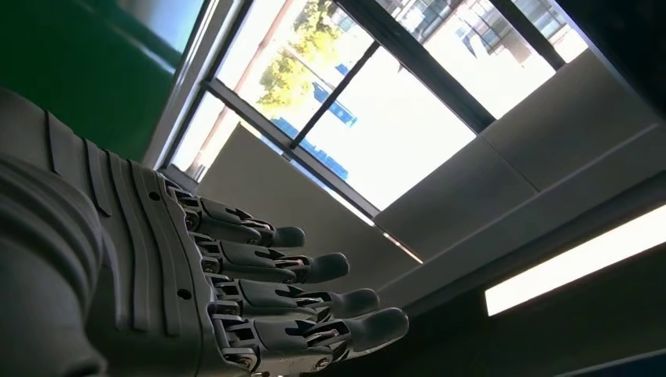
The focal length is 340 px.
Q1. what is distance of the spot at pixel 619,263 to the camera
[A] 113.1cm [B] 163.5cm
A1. B

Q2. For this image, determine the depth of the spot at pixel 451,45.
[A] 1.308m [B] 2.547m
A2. B

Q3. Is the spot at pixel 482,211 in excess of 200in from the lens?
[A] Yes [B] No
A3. B

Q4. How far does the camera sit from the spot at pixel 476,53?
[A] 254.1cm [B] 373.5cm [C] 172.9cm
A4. A

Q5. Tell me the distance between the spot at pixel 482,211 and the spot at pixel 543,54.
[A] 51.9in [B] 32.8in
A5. A

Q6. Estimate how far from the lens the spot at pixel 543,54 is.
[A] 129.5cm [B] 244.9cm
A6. B

